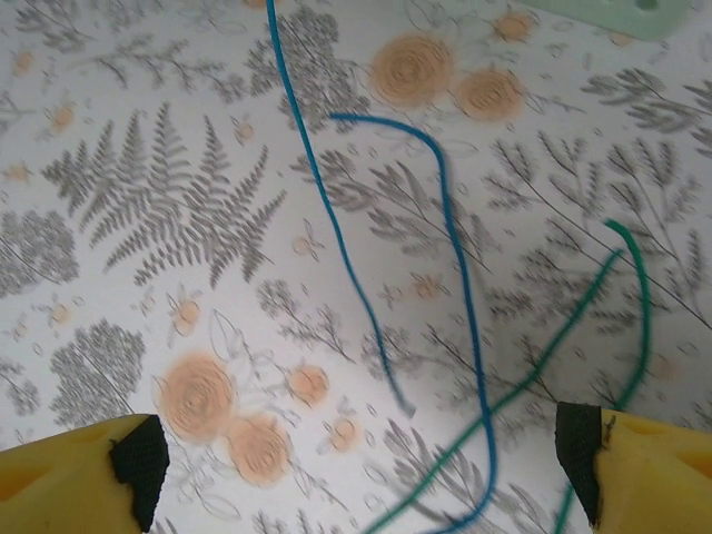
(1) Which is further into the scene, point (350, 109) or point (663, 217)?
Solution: Point (350, 109).
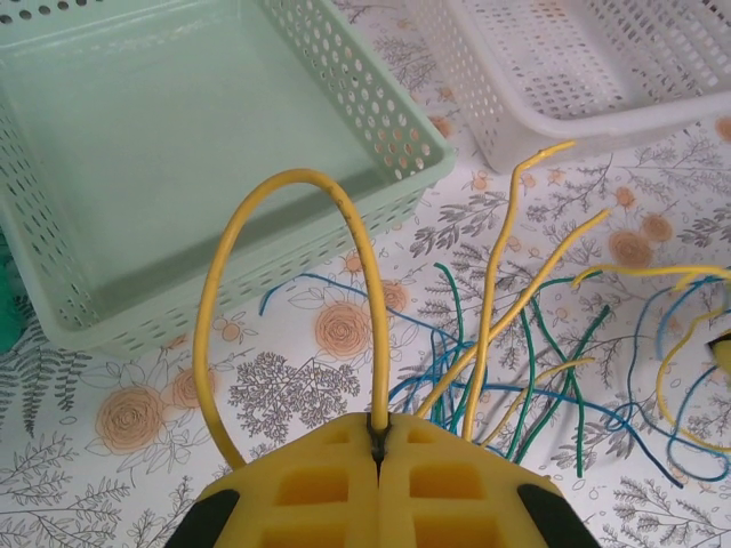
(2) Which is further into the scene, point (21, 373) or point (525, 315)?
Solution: Point (525, 315).
